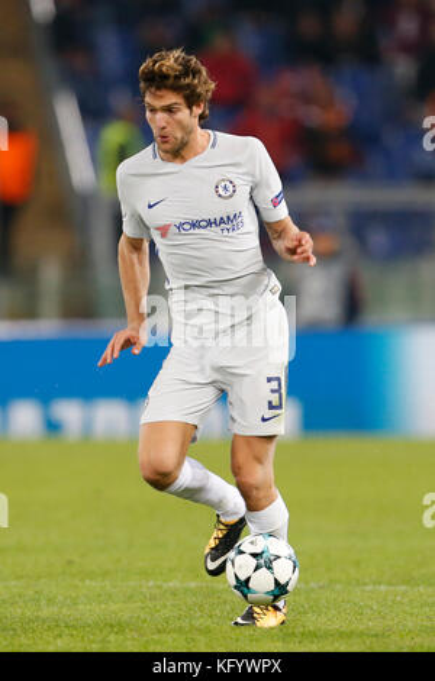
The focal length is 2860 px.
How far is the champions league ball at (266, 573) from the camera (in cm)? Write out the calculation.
Edges: (225, 569), (298, 569)
Physical size: about 29.7 cm
Size in pixels = 298 - 225 = 73 px
Distance from the camera = focal length * physical size / size in pixels = 2860 * 29.7 / 73 = 1163.6 cm
